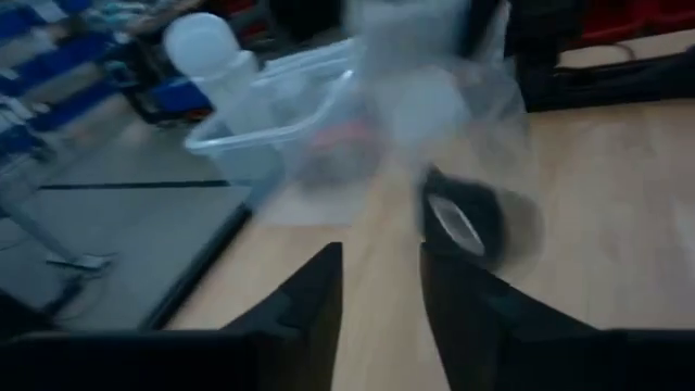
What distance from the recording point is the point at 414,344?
0.954ft

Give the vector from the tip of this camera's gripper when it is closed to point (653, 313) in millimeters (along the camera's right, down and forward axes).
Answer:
(206, 63, 138)

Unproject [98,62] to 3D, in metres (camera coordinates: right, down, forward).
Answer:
(-2.474, -1.338, 3.416)

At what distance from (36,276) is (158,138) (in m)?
1.80

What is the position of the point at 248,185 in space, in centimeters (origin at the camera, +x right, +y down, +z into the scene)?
(-12.3, -1.6, 42.5)

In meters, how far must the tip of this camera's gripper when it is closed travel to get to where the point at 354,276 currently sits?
0.27

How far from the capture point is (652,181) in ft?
1.08

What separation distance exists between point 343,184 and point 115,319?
178.3 cm

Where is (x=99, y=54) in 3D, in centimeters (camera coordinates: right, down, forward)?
(-244.3, -140.1, 338.8)

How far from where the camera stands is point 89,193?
3.08 metres

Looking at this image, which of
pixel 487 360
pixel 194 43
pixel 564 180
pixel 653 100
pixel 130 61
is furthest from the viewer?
pixel 130 61

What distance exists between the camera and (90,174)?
11.437 ft

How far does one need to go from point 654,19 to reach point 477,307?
6.066 ft

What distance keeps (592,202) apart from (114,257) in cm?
245.8

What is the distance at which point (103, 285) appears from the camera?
1.93 meters

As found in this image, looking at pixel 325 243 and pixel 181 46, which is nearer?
pixel 325 243

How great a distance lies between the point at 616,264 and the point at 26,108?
4.58 m

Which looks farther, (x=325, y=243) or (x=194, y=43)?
(x=194, y=43)

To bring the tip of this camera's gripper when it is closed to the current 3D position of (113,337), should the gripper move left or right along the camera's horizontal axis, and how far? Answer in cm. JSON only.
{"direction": "left", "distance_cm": 3.4}

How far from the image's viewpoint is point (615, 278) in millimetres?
274

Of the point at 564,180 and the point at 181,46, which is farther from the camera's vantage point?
the point at 181,46

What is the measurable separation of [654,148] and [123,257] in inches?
95.62

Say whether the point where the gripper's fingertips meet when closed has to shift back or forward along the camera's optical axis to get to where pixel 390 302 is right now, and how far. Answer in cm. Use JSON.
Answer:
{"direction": "forward", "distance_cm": 22.1}

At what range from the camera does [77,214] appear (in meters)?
2.82

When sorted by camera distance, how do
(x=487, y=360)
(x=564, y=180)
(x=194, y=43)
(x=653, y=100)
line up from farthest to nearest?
(x=194, y=43) > (x=653, y=100) > (x=564, y=180) > (x=487, y=360)

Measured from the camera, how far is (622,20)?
4.596 ft

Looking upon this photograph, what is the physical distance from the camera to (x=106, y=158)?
12.214 ft
